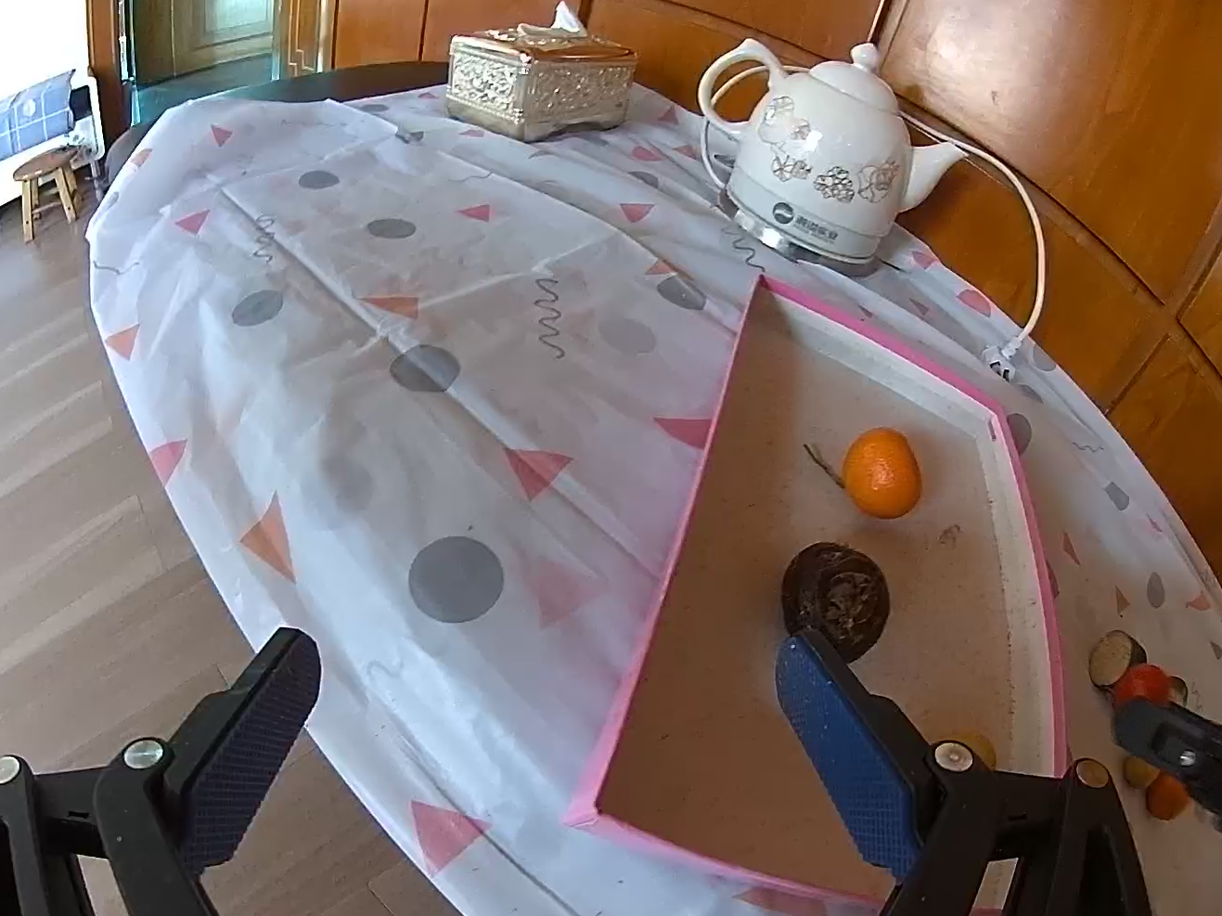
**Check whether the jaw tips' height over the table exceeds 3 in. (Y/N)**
N.

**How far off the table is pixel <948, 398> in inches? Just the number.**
0.7

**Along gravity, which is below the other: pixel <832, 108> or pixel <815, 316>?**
pixel <815, 316>

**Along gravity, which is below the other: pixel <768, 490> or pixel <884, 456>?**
pixel <768, 490>

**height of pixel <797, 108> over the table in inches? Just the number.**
4.5

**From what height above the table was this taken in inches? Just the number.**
6.6

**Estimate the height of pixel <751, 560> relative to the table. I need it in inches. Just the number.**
0.0

